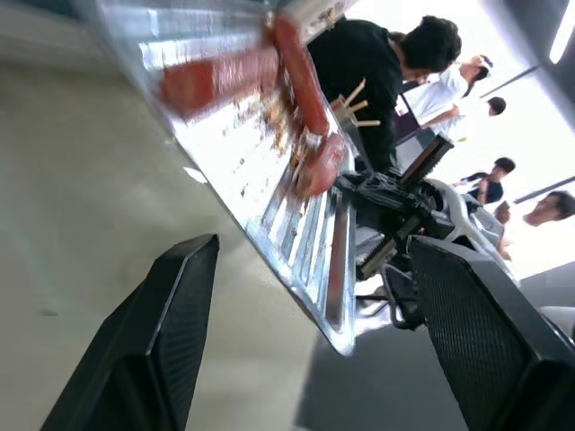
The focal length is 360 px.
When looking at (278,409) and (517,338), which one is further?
(278,409)

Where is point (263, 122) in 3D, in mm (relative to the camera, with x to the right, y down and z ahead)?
(-13, -50, 188)

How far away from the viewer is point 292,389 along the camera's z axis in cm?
23.2

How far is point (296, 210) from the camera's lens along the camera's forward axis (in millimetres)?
183

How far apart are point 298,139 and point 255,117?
5.0cm

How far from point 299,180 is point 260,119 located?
40mm

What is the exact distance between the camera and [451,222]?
0.24 m

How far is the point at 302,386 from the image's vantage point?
241mm

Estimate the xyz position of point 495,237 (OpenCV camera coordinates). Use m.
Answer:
(0.155, 0.016, 0.262)

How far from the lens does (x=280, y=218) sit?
16.2 cm

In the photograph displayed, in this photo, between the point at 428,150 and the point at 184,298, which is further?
the point at 428,150

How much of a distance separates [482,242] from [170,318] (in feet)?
0.73

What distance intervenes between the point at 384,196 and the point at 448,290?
0.18m

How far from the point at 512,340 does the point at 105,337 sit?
0.07 metres

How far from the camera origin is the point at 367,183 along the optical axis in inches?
10.40

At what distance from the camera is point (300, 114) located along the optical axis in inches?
9.55

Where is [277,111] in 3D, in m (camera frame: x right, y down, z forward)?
(-0.006, -0.063, 0.212)

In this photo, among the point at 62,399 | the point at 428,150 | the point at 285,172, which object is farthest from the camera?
the point at 428,150

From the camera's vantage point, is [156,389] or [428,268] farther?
[428,268]

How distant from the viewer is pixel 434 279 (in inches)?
3.54

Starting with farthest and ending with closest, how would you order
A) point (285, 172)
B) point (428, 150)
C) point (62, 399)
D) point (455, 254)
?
point (428, 150) → point (285, 172) → point (455, 254) → point (62, 399)

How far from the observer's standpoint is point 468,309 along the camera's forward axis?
7.3 centimetres

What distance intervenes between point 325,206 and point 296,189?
0.04m
